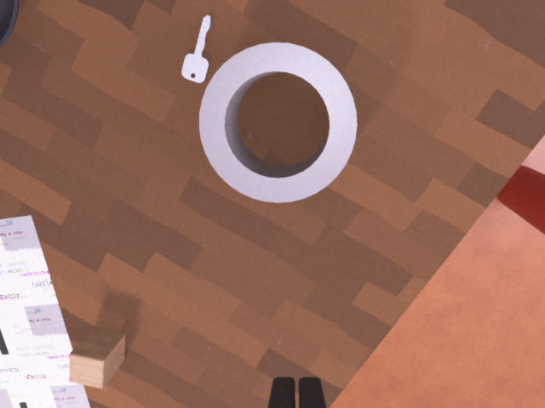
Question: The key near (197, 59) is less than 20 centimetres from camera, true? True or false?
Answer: false

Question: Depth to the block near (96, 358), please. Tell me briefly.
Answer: Roughly 40.3 centimetres.

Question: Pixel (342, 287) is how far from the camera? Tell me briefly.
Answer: That's 40.3 centimetres.

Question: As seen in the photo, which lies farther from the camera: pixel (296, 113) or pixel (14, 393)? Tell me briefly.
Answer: Pixel (14, 393) is more distant.

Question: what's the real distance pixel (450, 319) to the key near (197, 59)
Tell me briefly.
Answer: Estimated: 91.2 centimetres.

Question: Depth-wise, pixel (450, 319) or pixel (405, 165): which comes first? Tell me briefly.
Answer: Pixel (405, 165), I think.

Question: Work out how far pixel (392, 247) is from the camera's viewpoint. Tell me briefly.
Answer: Approximately 38.8 centimetres.

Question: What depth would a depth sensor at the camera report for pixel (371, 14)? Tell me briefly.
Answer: I'd estimate 34.1 centimetres.

